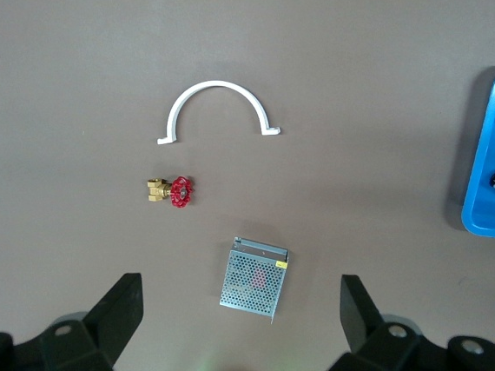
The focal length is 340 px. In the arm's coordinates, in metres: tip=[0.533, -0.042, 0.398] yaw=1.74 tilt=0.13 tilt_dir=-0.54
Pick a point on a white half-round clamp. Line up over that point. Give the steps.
White half-round clamp: pixel (171, 122)
Where the gripper would land: (276, 159)
Offset right in the image ≈ -0.165 m
Offset up in the image ≈ 0.065 m
Image right, in the arm's axes = (cos(yaw), sin(yaw)) = (cos(1.74), sin(1.74)) = (-0.168, 0.986)
Image up, in the arm's axes = (-sin(yaw), cos(yaw)) = (-0.986, -0.168)
Move = offset right * image right + offset up * image up = -0.165 * (-0.168, 0.986) + 0.065 * (-0.986, -0.168) = (-0.036, -0.174) m
New position = tip + move = (0.533, -0.042) + (-0.036, -0.174) = (0.497, -0.216) m
Length of the move = sqrt((-0.036)^2 + (-0.174)^2) = 0.178 m
Lined up to begin with (within 0.02 m)? 0.178 >= 0.02, so no
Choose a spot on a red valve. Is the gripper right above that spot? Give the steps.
Red valve: pixel (181, 188)
Where the gripper would land: (276, 159)
Offset right in the image ≈ -0.155 m
Offset up in the image ≈ -0.044 m
Image right, in the arm's axes = (cos(yaw), sin(yaw)) = (cos(1.74), sin(1.74)) = (-0.168, 0.986)
Image up, in the arm's axes = (-sin(yaw), cos(yaw)) = (-0.986, -0.168)
Move = offset right * image right + offset up * image up = -0.155 * (-0.168, 0.986) + (-0.044) * (-0.986, -0.168) = (0.069, -0.145) m
New position = tip + move = (0.533, -0.042) + (0.069, -0.145) = (0.602, -0.187) m
Length of the move = sqrt(0.069^2 + (-0.145)^2) = 0.161 m
Lined up (within 0.02 m)? 0.161 >= 0.02, so no
